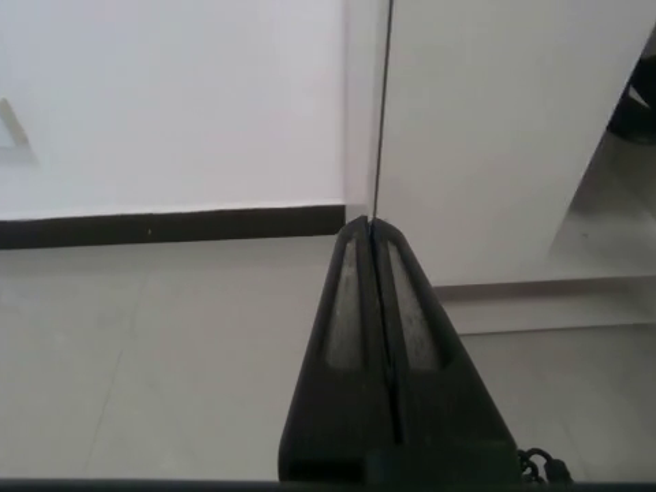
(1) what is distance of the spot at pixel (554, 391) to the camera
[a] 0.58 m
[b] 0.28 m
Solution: a
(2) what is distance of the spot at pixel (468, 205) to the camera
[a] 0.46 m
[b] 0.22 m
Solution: a
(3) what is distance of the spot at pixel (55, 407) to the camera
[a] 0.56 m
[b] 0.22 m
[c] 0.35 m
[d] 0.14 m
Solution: a
